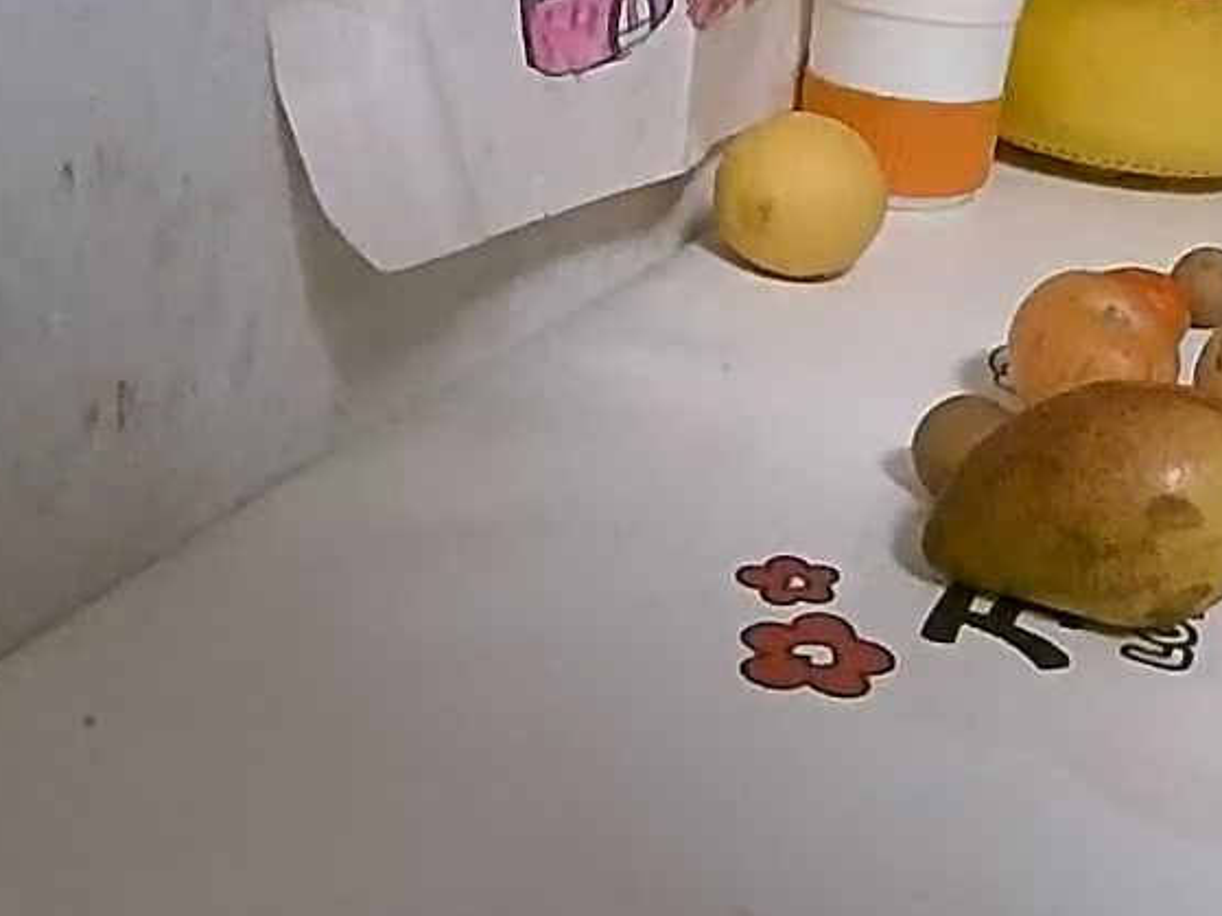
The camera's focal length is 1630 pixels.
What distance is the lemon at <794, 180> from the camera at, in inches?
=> 20.0 inches
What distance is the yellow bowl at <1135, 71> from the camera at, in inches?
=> 25.0 inches
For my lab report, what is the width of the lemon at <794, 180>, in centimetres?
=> 5.7 centimetres
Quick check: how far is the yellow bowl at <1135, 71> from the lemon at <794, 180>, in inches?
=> 8.3 inches
